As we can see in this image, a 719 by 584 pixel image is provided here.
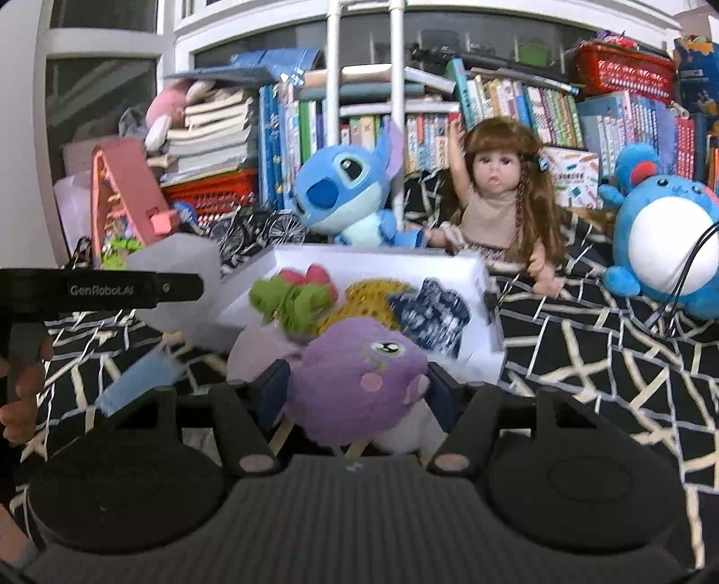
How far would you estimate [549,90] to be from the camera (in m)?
0.447

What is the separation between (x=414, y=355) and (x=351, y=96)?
1.663 feet

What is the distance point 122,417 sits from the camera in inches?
2.55

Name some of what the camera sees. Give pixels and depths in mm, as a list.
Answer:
- purple plush [360, 387]: 120 mm

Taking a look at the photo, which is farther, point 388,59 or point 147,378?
point 388,59

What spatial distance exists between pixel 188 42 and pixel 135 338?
85.5 centimetres

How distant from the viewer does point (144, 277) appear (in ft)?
0.485

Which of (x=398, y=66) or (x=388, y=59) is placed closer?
(x=398, y=66)

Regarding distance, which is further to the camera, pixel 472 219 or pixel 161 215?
pixel 161 215

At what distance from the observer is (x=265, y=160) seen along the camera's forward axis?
558 millimetres

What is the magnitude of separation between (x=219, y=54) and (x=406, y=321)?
2.915ft

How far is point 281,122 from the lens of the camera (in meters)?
0.522

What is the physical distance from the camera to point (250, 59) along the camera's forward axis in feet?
2.167

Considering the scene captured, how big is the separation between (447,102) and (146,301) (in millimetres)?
536

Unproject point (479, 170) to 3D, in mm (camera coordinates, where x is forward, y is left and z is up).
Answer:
(405, -165, 154)

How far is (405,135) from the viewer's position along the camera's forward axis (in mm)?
524

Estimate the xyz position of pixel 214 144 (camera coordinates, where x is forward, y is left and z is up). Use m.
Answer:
(0.530, 0.253, 0.256)

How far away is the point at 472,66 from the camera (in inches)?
18.44
